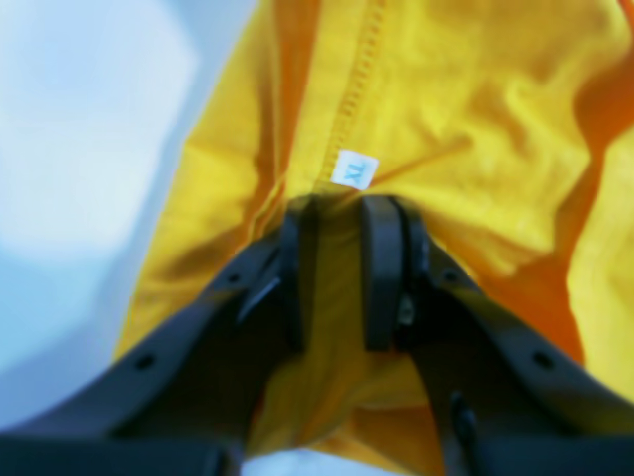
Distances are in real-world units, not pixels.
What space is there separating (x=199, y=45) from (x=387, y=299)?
91 mm

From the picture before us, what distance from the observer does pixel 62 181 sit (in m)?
0.102

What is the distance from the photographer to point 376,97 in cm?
11.0

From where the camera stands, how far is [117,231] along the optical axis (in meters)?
0.104

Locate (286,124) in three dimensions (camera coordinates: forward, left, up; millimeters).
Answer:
(107, 9, 33)

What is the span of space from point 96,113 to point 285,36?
5.7cm

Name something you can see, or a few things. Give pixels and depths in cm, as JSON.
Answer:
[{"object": "small white size tag", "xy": [354, 169], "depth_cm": 11.0}, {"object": "T-shirt", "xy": [459, 119], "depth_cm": 11.5}]

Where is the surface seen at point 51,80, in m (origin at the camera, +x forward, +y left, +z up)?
(0.103, 0.071, 0.042)

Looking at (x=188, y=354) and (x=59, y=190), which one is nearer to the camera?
(x=188, y=354)

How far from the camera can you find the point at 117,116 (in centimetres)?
10.5

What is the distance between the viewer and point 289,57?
106 millimetres

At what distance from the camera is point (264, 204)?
106mm

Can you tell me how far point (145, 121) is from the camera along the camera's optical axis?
0.348ft

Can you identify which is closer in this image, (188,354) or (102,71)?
(188,354)

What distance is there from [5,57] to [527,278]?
16.8 centimetres

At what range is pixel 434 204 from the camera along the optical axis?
11.3 centimetres

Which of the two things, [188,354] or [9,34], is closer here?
[188,354]

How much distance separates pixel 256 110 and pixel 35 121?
58 mm
